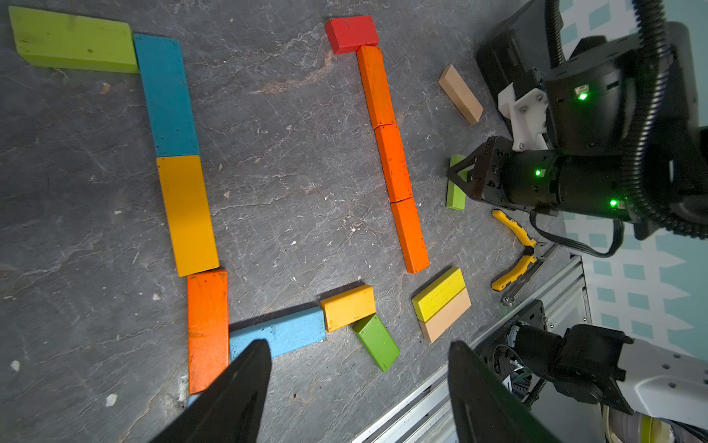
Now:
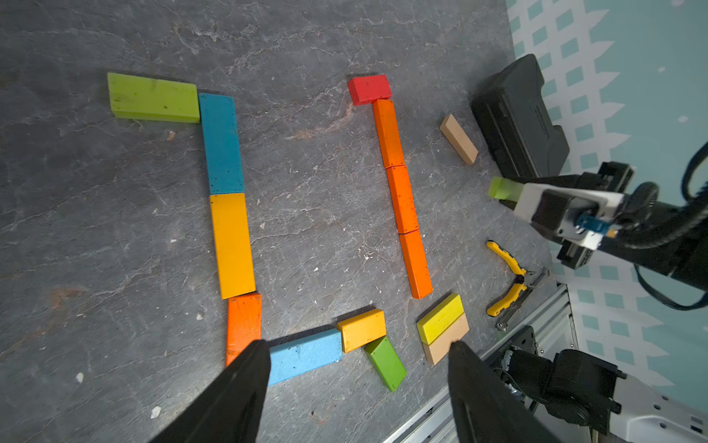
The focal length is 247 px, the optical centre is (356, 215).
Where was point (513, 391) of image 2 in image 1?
[519, 370]
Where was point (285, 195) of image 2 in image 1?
[253, 159]
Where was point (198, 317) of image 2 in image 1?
[155, 297]
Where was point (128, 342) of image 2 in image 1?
[71, 326]
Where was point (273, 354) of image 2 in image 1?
[248, 338]
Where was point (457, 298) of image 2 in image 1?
[458, 272]
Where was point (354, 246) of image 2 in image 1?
[338, 216]
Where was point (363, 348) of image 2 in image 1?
[350, 327]
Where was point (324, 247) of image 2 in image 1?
[302, 218]
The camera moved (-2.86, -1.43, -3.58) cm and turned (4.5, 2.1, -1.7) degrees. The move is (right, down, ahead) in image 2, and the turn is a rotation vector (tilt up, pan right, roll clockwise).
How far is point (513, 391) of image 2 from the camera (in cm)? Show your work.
In image 1: (519, 370)
Lens distortion: small, but non-square pixels can throw off triangulation
Depth ≈ 45.0 cm
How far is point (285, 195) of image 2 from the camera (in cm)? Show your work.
In image 1: (253, 159)
Lens distortion: small
With the camera's turn undone = (253, 159) rotated by (-4.5, -2.1, 1.7) degrees = (245, 175)
Shift in x = 245 - 285 = -40 px
Pixels from centre = 245 - 356 = -111 px
Depth = (focal length * move right - pixels from centre * move ahead) / shift = (247 * (-2.86) - (-111) * (-3.58)) / (-40) = (-706.42 - 397.38) / (-40) = -1103.8 / (-40) = 27.6 cm
